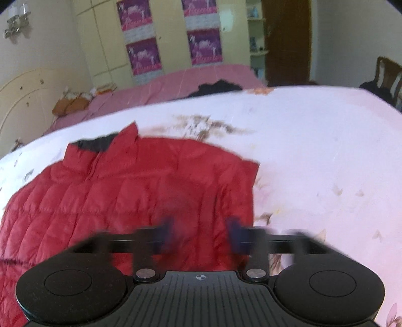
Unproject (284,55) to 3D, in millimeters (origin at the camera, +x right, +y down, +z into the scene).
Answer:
(1226, -1800, 2226)

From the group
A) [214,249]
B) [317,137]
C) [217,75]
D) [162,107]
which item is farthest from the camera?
[217,75]

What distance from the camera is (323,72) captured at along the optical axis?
2.16 m

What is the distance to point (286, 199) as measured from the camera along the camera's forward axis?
231 millimetres

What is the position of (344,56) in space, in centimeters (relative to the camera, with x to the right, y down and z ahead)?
(186.0, -157.3, 158.2)

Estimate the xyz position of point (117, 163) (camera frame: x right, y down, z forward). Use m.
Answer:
(-0.147, -0.019, 0.301)

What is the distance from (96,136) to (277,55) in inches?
111.38

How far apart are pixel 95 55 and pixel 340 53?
3.19 m

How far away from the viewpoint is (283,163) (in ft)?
0.91

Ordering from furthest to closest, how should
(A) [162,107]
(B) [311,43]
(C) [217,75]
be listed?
(B) [311,43]
(C) [217,75]
(A) [162,107]

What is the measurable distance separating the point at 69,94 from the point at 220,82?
1.49m

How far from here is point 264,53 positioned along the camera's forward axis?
2.11m

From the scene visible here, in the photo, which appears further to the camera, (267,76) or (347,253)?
(267,76)

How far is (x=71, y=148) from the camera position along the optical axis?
34.1 cm

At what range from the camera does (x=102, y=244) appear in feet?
0.25

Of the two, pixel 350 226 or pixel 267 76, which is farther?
pixel 267 76

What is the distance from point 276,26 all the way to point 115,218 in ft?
9.79

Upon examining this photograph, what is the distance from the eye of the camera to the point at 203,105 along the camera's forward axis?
454mm

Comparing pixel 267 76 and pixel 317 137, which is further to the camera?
pixel 267 76

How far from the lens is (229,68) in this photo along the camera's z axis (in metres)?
1.52

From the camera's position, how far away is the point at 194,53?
6.183 ft

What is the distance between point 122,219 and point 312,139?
1.140 ft

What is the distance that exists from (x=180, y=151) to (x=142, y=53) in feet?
7.07
